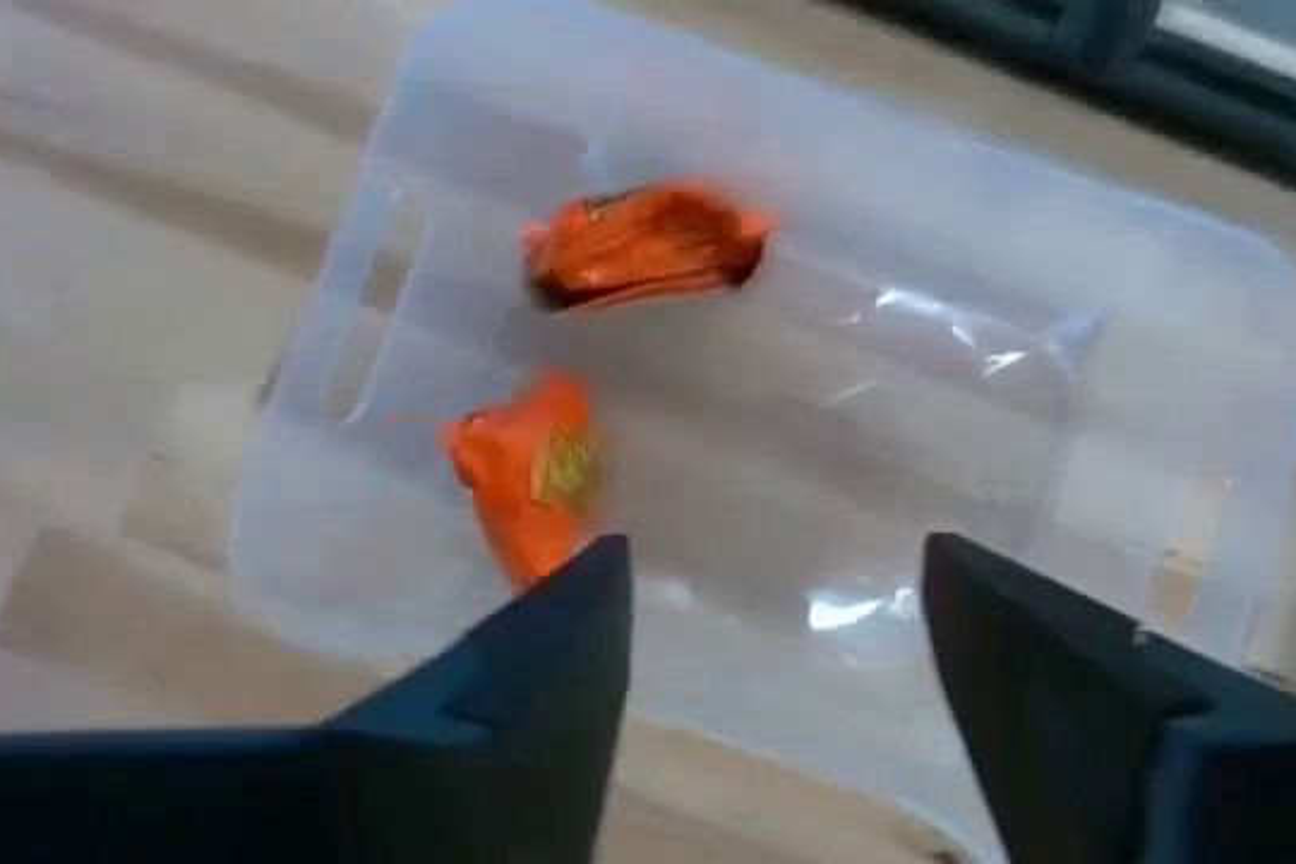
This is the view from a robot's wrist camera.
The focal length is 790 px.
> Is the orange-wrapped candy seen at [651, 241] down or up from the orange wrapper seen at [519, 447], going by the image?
up
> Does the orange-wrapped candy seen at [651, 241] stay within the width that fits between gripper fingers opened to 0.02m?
no
